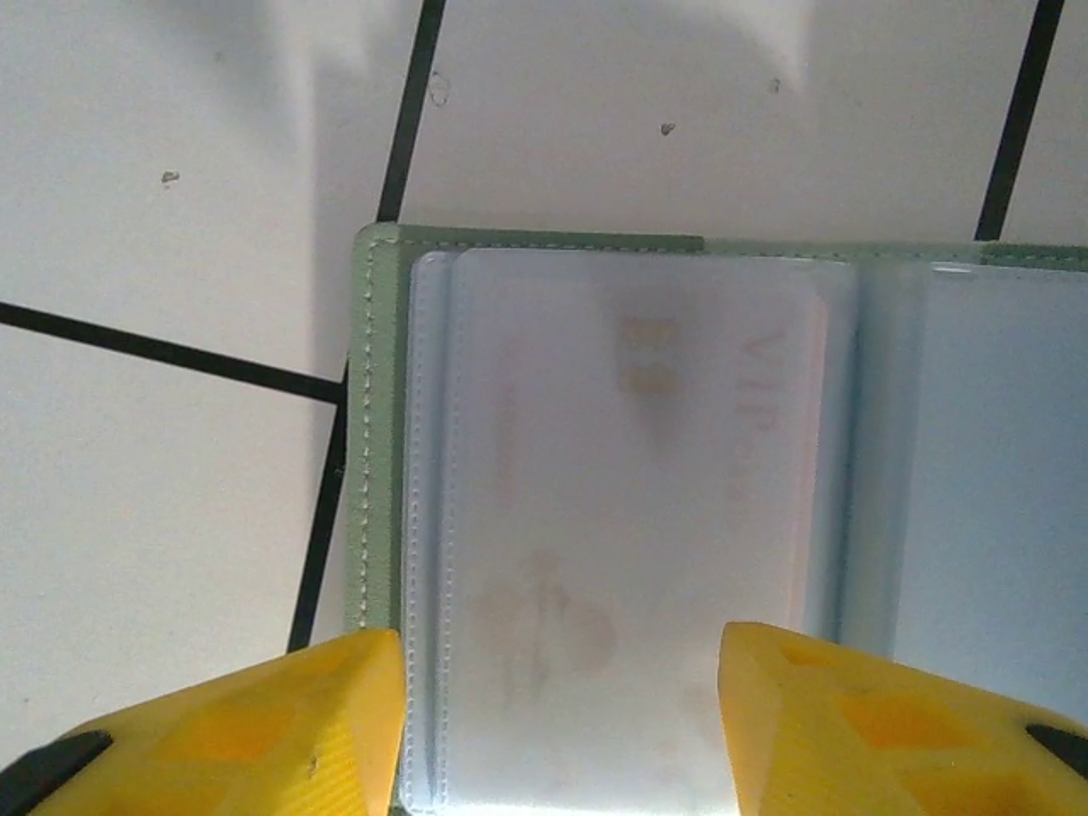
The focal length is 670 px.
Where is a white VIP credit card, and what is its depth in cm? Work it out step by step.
Pixel: (629, 417)
Endpoints: (407, 528), (837, 539)
Apparent size = √((837 − 407)² + (539 − 528)²) = 430 px
Physical size ≈ 6.8 cm
Distance from the camera = focal length × physical size / apparent size = 670 × 6.8 / 430 = 10.6 cm
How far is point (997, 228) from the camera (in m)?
0.110
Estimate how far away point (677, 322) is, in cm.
10.5
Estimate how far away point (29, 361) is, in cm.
12.5
